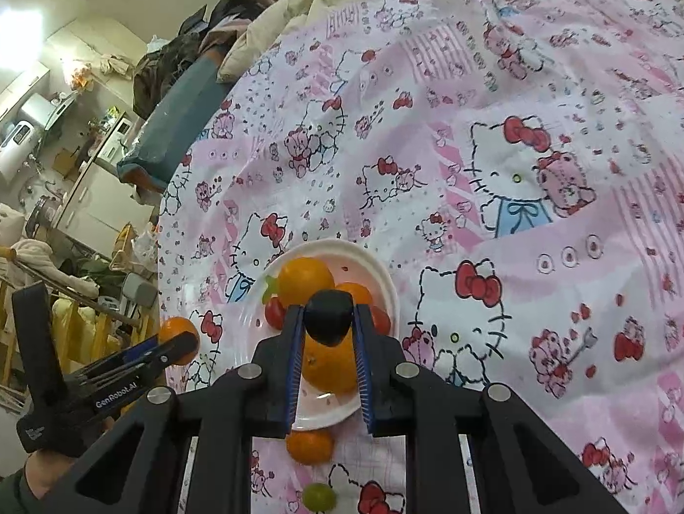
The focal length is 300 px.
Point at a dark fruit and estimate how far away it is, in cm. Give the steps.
Pixel: (327, 315)
Edges: (317, 341), (339, 290)
Size in pixels = √((339 − 317)² + (341 − 290)²) = 56 px
Physical size ≈ 2.3 cm
Distance = focal length × physical size ÷ size in pixels = 300 × 2.3 ÷ 56 = 12.3 cm
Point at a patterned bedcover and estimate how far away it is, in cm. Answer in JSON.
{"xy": [537, 117], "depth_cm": 23.2}
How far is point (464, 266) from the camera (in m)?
0.235
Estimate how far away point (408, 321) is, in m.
0.246
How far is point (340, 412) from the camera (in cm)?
22.5
